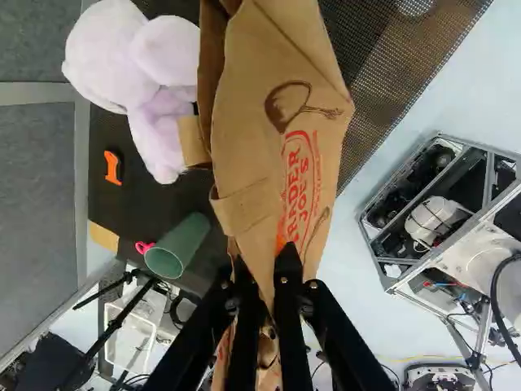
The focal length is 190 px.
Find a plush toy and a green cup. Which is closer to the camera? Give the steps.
Plush toy: pixel (166, 52), depth ≈ 25.1 cm
Green cup: pixel (183, 242), depth ≈ 44.2 cm
Compare the depths: 25.1 < 44.2
Closer to the camera: plush toy
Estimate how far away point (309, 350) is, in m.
1.911
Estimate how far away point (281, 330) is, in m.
0.098
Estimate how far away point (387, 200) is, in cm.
101.6
